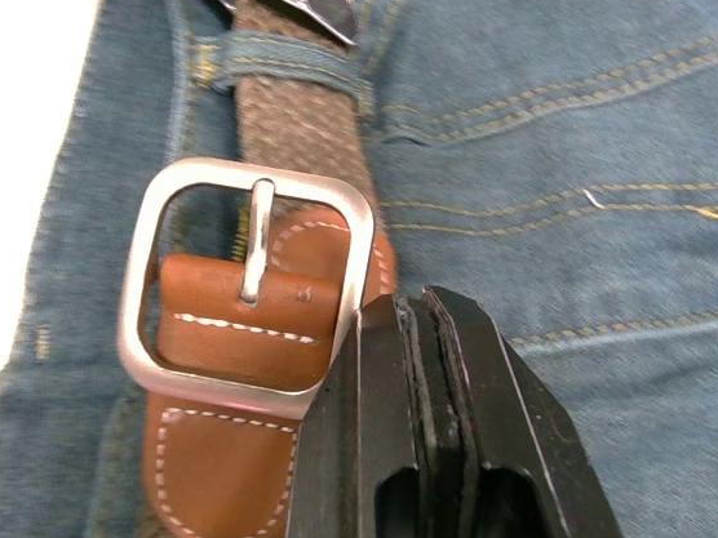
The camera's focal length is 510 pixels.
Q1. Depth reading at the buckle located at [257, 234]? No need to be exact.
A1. 9 centimeters.

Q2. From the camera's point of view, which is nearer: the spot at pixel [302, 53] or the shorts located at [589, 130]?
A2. The spot at pixel [302, 53].

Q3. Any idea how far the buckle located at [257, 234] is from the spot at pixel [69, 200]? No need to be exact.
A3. 7 centimeters.

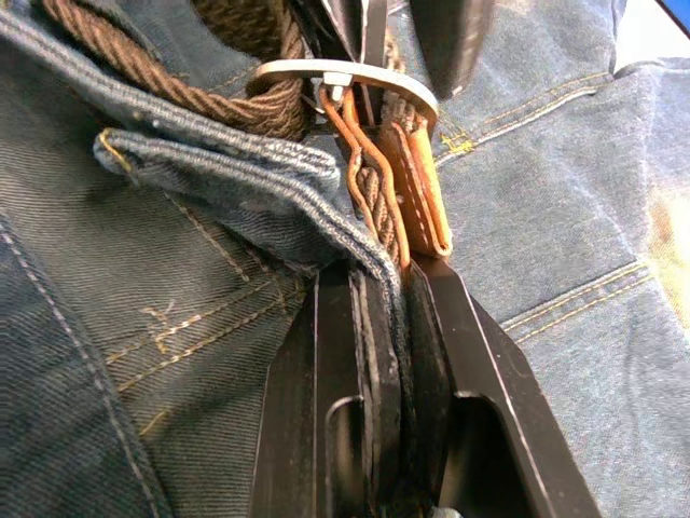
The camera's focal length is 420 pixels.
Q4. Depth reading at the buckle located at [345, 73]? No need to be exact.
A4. 8 centimeters.

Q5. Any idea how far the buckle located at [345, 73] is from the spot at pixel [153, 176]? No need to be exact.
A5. 4 centimeters.

